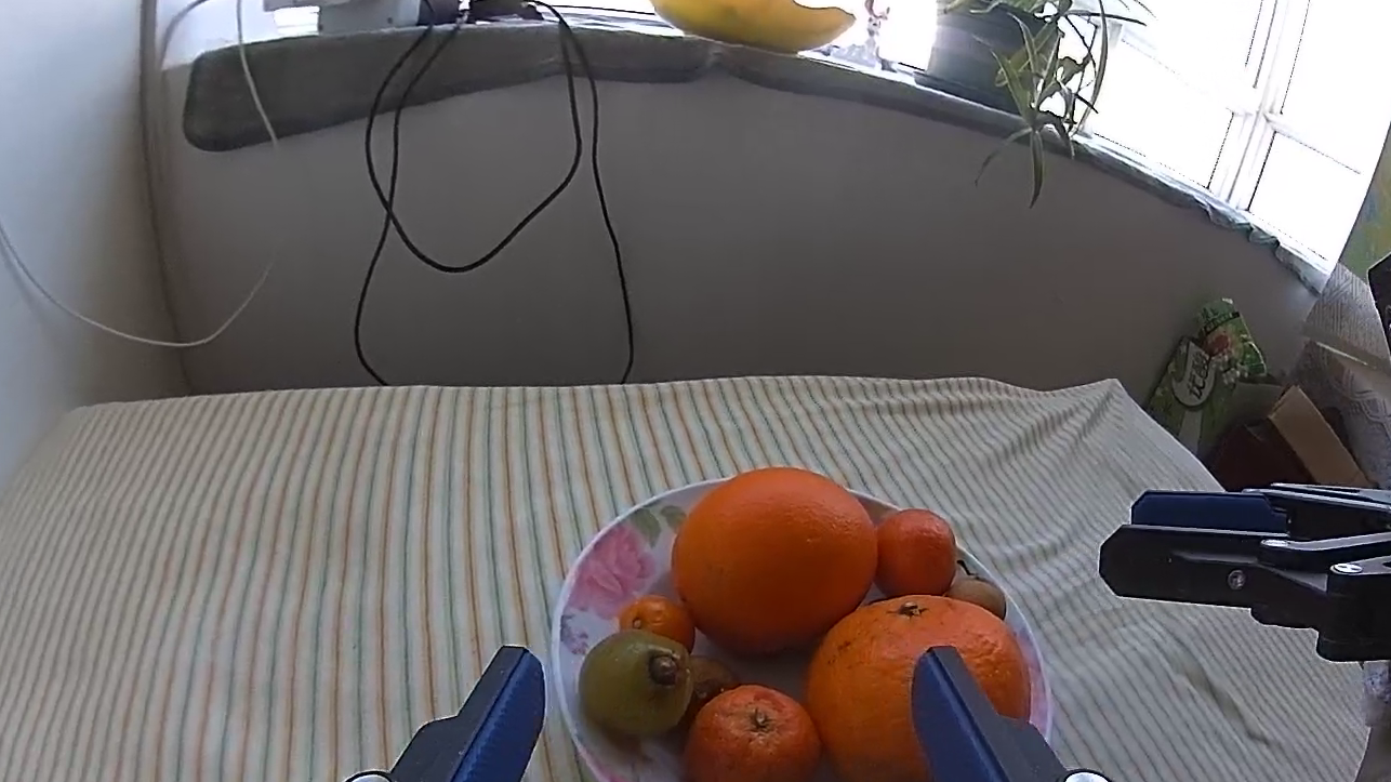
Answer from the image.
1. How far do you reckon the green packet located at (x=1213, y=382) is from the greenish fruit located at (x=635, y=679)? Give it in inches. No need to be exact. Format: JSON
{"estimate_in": 35}
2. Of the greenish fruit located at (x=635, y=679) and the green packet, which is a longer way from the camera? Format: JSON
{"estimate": "green packet"}
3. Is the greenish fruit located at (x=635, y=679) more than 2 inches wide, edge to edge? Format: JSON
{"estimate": false}
